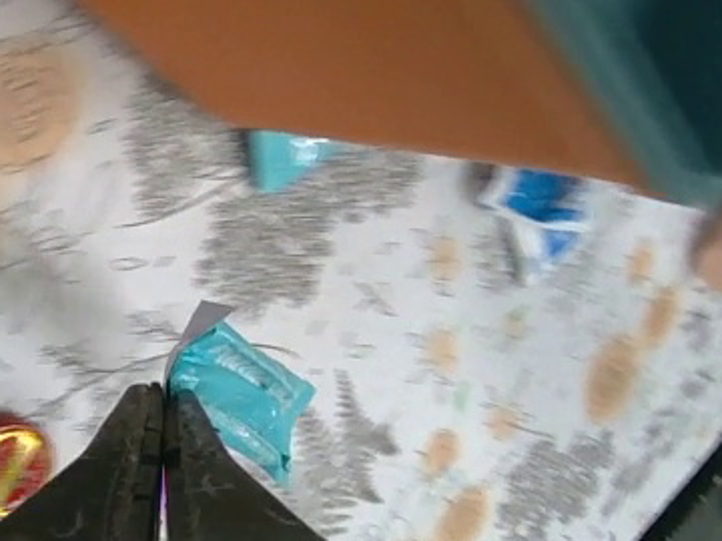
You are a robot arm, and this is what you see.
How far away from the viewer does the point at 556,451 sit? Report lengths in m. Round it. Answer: Maybe 0.40 meters.
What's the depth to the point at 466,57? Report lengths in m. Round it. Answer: 0.13 meters from the camera.
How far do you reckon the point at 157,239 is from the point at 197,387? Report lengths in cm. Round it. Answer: Best guess: 8 centimeters.
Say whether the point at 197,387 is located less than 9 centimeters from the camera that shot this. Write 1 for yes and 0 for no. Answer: 0
